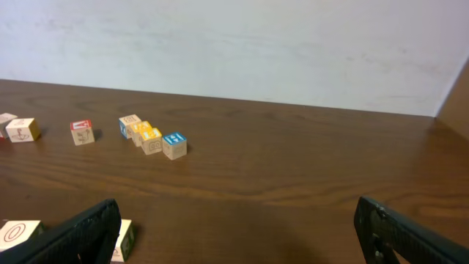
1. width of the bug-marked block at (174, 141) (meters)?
0.04
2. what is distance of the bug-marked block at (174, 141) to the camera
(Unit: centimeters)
38
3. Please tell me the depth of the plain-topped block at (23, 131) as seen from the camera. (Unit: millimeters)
380
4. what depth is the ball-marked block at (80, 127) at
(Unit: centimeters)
39
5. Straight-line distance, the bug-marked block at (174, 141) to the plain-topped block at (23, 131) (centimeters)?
25
